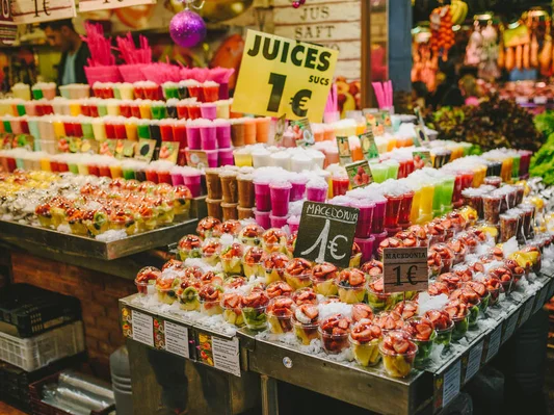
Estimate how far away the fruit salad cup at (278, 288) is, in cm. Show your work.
Edge pixels: (265, 291), (292, 287)
Physical size ≈ 10.6 cm
Apparent size = sqrt((292 - 265)^2 + (291 - 287)^2) = 27 px
Focal length ≈ 560 px
Depth = focal length * physical size / apparent size = 560 * 10.6 / 27 = 219.9 cm
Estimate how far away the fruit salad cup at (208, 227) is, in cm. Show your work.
Edge pixels: (196, 229), (220, 229)
Physical size ≈ 12.9 cm
Apparent size = 220 - 196 = 24 px
Depth = focal length * physical size / apparent size = 560 * 12.9 / 24 = 301.0 cm
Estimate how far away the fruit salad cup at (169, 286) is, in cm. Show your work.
Edge pixels: (168, 272), (168, 304)
Physical size ≈ 13.6 cm
Apparent size = 304 - 272 = 32 px
Depth = focal length * physical size / apparent size = 560 * 13.6 / 32 = 238.0 cm
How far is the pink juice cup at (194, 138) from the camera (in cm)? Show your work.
Edge pixels: (192, 124), (194, 149)
Physical size ≈ 16.8 cm
Apparent size = sqrt((194 - 192)^2 + (149 - 124)^2) = 25 px
Depth = focal length * physical size / apparent size = 560 * 16.8 / 25 = 376.3 cm
